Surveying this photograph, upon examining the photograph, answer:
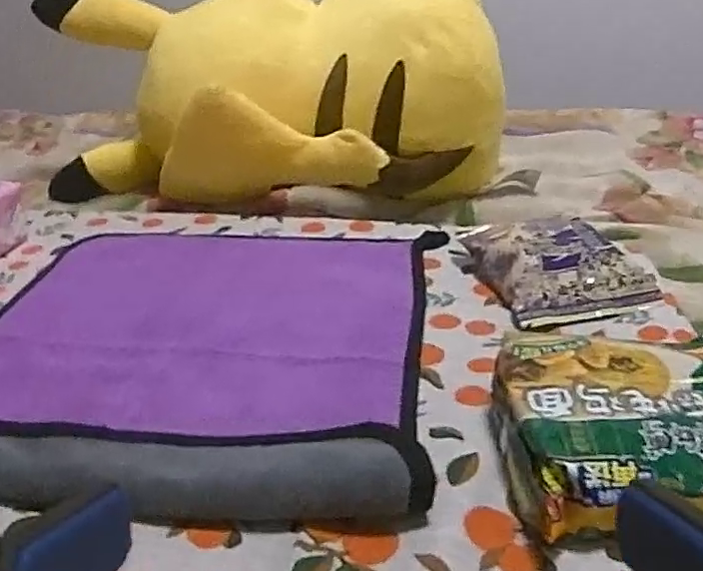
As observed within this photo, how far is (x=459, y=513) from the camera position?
31.4 cm

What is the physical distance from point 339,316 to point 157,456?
0.181 meters

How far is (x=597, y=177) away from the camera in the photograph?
0.825 m

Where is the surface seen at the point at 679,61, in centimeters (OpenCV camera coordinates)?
(79.8, -55.8, 163.1)

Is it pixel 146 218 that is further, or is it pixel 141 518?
pixel 146 218

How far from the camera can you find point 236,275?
0.547m

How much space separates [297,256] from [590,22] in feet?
4.486

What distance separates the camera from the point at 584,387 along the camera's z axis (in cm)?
33.5

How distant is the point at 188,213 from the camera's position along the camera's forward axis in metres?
0.681

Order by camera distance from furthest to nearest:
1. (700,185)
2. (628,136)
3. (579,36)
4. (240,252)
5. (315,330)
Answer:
(579,36) > (628,136) > (700,185) > (240,252) > (315,330)

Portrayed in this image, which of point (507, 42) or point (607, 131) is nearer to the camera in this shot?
point (607, 131)

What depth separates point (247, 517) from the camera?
309mm

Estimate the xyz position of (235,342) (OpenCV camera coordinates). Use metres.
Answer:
(-0.072, 0.035, 0.454)

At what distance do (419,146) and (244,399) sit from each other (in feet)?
1.246

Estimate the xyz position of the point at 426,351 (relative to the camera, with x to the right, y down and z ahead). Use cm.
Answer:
(4.6, 4.1, 45.2)

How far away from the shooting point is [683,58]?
162.7 centimetres

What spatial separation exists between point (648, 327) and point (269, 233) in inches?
12.71

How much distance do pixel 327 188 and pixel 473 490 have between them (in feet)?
1.555

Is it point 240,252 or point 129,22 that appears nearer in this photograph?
point 240,252

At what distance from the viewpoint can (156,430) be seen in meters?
0.371

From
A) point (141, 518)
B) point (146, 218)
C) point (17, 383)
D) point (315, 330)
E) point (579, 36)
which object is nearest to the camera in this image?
point (141, 518)

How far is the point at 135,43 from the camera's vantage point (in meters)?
0.753

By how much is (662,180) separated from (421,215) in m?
0.312
